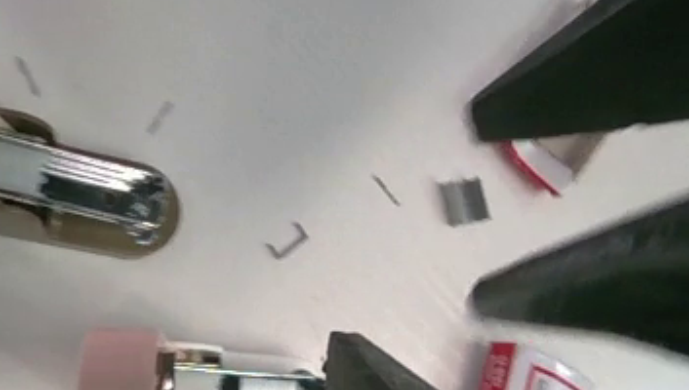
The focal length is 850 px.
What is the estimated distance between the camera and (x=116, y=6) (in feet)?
0.822

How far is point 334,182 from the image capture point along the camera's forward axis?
0.278 metres

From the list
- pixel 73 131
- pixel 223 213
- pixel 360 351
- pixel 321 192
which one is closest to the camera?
pixel 360 351

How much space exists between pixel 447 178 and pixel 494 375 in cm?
6.8

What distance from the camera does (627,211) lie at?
1.142 ft

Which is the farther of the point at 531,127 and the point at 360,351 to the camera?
the point at 531,127

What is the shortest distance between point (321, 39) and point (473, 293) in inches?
5.04

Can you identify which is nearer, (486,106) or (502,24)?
(486,106)

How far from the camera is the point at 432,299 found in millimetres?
288

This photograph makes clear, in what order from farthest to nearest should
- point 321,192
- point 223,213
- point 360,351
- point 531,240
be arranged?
1. point 531,240
2. point 321,192
3. point 223,213
4. point 360,351

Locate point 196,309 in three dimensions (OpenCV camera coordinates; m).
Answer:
(-0.043, 0.033, 0.241)

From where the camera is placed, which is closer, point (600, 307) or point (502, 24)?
point (600, 307)

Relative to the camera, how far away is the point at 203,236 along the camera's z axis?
0.813 ft

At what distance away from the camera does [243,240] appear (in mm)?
255

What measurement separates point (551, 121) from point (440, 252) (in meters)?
0.092

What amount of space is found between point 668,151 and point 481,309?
208mm

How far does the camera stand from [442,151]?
30.6cm

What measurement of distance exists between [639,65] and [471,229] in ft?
0.384

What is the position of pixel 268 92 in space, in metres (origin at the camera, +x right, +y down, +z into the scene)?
(-0.025, -0.032, 0.273)

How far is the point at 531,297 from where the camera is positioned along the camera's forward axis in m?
0.178

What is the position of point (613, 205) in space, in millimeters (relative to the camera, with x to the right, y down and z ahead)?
(98, 5, 344)

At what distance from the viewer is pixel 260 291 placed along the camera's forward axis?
0.254 m

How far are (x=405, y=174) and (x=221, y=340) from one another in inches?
3.52
